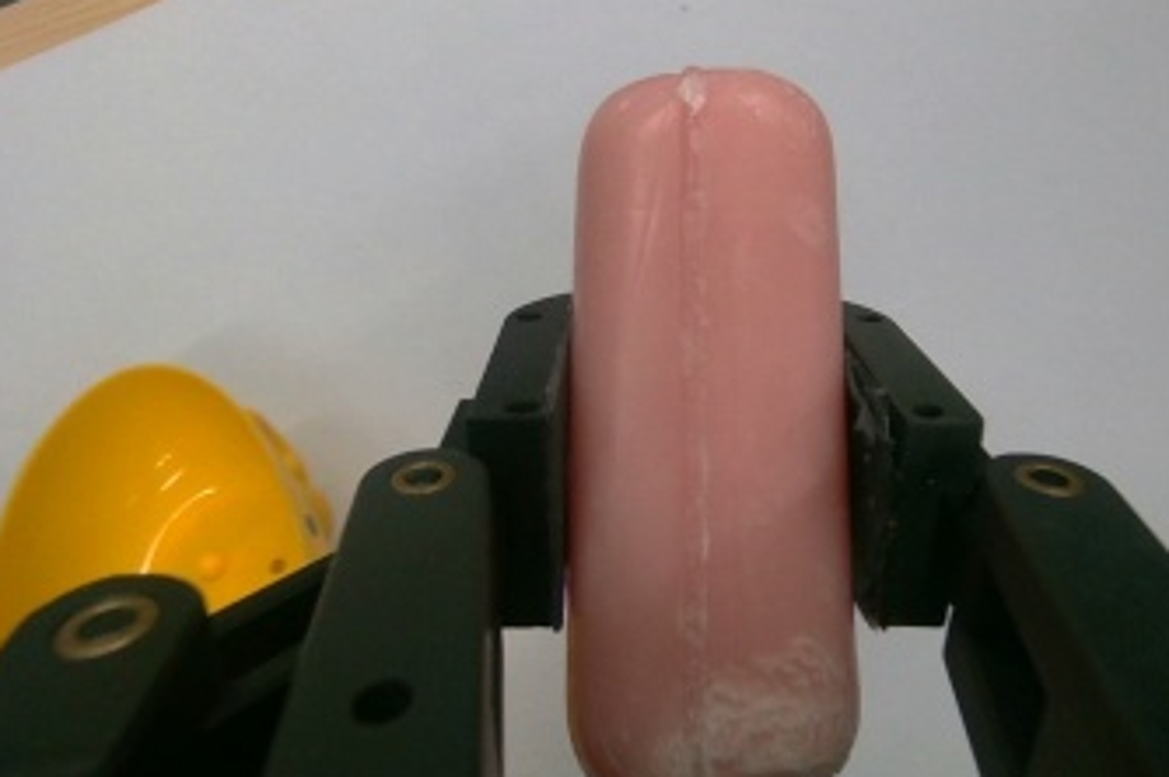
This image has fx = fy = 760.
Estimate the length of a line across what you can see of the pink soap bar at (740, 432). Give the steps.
Physical size ≈ 3.2 cm
Endpoints: (572, 432), (845, 432)
Size in the image = 845 - 572 = 273 px
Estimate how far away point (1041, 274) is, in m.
0.26
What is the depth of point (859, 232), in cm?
26.8
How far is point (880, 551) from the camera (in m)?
0.08
